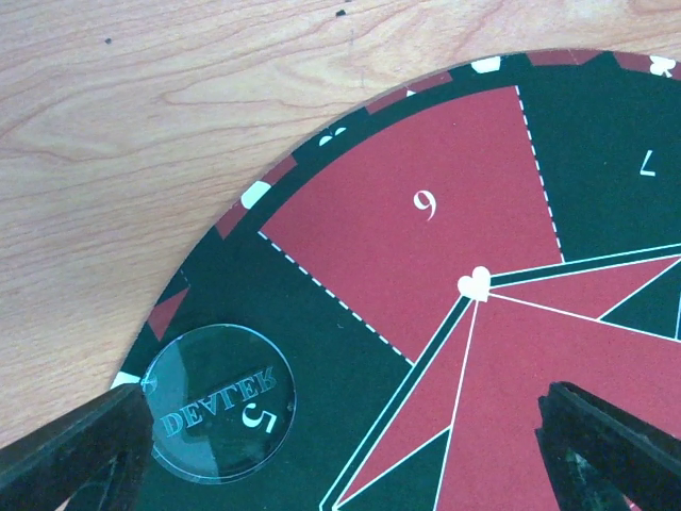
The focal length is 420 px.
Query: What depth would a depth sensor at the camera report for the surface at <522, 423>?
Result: 18.4 cm
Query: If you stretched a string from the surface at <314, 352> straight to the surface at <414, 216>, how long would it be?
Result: 7.4 cm
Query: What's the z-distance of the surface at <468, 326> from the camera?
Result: 18.5 cm
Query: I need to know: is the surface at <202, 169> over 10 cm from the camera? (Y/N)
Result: Y
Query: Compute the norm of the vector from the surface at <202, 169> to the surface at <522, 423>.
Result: 18.0 cm
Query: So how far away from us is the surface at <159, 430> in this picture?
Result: 16.0 cm
